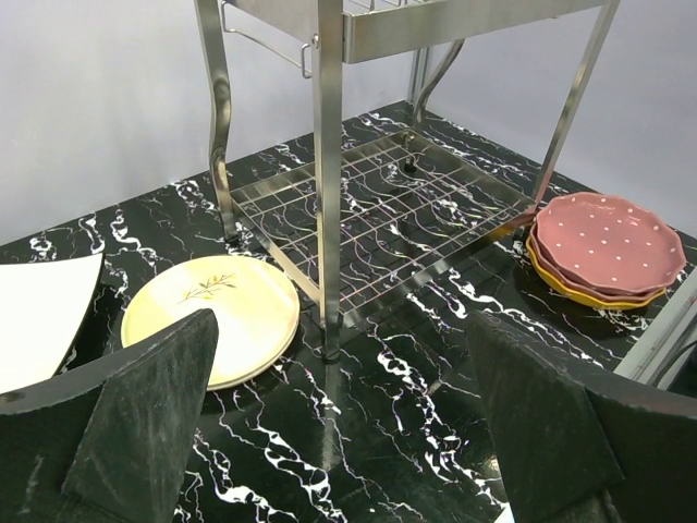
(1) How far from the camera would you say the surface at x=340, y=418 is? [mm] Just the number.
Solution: 459
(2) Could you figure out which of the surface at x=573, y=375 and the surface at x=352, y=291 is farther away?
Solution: surface at x=352, y=291
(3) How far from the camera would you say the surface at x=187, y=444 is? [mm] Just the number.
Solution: 121
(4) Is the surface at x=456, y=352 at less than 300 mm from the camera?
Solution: no
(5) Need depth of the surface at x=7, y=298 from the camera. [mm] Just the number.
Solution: 525
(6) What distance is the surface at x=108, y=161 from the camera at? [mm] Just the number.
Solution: 670
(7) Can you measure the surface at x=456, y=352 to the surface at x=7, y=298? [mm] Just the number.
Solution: 566
